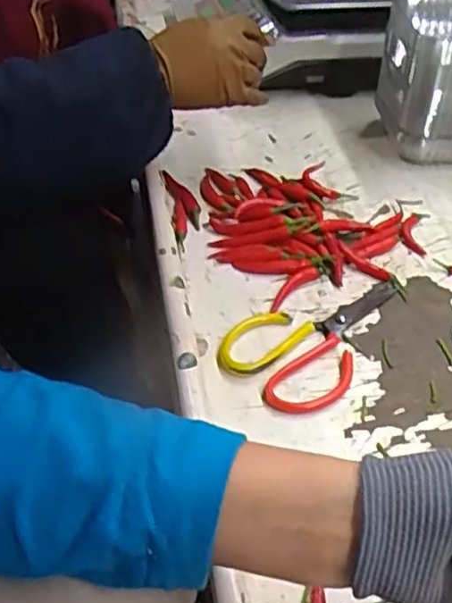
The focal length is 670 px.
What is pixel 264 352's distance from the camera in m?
0.525

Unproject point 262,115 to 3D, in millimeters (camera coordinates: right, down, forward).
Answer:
(45, -225, 823)

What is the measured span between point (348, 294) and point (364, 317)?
0.029 meters

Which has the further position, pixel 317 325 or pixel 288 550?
pixel 317 325

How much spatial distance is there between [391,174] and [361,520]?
20.55 inches

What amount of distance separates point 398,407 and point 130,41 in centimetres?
38.2

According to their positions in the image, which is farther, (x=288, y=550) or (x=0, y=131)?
(x=0, y=131)

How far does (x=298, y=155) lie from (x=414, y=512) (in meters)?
0.561

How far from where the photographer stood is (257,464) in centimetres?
30.0

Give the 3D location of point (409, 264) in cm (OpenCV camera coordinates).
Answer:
(17.0, -3.4, 61.3)

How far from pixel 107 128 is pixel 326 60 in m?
0.351

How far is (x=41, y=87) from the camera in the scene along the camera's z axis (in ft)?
1.850

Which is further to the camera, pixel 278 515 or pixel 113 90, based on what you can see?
pixel 113 90

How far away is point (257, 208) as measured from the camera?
0.640m

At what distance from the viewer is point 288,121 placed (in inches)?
32.02

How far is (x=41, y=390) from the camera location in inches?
13.17

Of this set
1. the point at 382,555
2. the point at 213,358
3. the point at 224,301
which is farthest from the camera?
the point at 224,301

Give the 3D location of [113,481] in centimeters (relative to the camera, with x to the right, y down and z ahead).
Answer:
(-5.0, 8.0, 29.5)

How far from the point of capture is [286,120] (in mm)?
816

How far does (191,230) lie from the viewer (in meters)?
0.644

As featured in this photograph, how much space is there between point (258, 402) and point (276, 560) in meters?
0.202

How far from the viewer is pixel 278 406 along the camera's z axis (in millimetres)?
485

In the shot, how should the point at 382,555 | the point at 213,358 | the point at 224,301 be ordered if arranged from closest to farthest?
the point at 382,555 → the point at 213,358 → the point at 224,301
